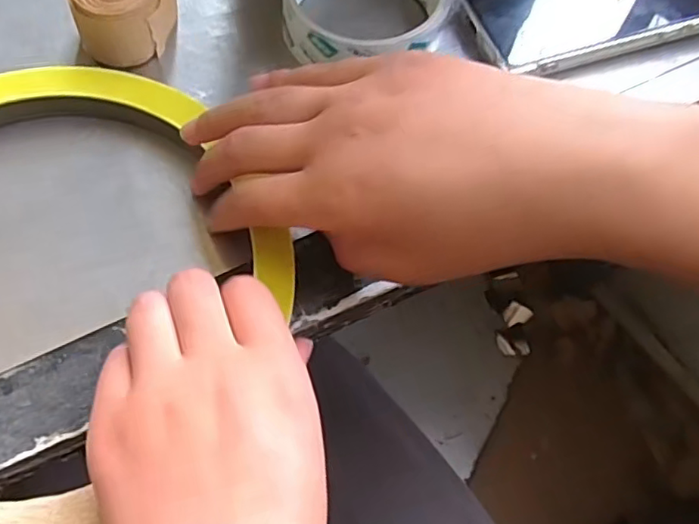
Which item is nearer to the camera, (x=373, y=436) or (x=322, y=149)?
(x=322, y=149)

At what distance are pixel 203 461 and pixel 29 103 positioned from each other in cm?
21.7

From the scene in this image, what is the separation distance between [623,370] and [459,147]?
101.4cm

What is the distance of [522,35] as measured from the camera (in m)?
1.05

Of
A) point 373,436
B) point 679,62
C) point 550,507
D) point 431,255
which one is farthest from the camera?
point 550,507

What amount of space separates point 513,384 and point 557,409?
0.08m

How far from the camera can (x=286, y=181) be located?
225mm

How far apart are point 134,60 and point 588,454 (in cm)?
98.4

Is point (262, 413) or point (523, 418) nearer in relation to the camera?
point (262, 413)

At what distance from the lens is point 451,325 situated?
1054mm

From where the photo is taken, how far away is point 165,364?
7.40 inches

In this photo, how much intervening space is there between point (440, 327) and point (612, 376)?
31.0 cm

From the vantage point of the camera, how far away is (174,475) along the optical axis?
6.67 inches

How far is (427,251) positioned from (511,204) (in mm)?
32

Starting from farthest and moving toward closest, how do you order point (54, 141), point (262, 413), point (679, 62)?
1. point (679, 62)
2. point (54, 141)
3. point (262, 413)

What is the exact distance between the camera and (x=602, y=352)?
1.11 metres

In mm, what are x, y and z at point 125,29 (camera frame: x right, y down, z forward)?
(-117, -120, 297)

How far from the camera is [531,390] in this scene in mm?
1065

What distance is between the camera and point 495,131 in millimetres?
204

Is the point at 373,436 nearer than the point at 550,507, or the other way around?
the point at 373,436

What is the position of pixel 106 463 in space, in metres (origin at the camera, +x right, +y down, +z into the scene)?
(-0.077, 0.064, 0.174)

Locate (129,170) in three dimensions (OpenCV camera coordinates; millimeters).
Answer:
(-110, -46, 283)

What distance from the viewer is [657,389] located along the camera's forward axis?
107.6 centimetres
